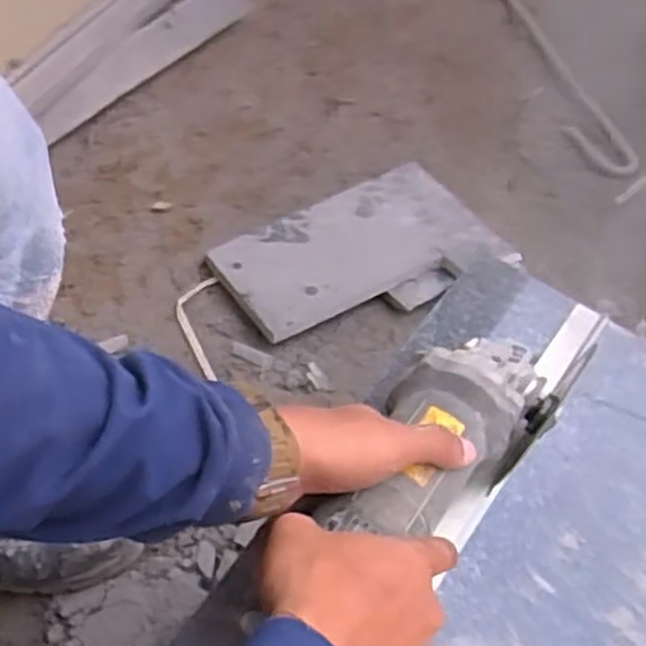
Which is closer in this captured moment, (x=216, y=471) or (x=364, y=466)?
(x=216, y=471)

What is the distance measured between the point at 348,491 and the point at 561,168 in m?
0.76

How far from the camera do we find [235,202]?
0.96 meters

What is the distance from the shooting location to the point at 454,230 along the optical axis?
0.93m

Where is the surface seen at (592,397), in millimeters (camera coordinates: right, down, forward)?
(185, 55, 588)

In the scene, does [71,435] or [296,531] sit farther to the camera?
[296,531]

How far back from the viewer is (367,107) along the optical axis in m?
1.08

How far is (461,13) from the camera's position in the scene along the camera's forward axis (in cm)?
122.0

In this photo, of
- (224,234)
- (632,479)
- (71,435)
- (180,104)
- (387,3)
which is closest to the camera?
(71,435)

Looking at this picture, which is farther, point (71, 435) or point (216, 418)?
point (216, 418)

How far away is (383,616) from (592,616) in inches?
8.30

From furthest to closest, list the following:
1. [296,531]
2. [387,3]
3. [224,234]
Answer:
[387,3] > [224,234] > [296,531]

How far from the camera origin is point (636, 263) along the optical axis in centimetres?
97.8

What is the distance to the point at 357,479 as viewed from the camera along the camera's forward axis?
403 mm

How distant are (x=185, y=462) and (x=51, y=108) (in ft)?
2.53

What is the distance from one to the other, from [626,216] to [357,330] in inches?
14.37

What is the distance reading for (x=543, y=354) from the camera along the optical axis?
1.971 ft

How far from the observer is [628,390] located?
23.50 inches

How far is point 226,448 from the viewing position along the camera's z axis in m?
0.34

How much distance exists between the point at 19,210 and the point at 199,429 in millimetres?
118

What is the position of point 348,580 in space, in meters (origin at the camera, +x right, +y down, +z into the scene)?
(0.011, 0.111, 0.336)

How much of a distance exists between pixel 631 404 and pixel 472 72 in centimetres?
68.8

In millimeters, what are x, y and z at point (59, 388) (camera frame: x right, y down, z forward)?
(-100, 25, 288)
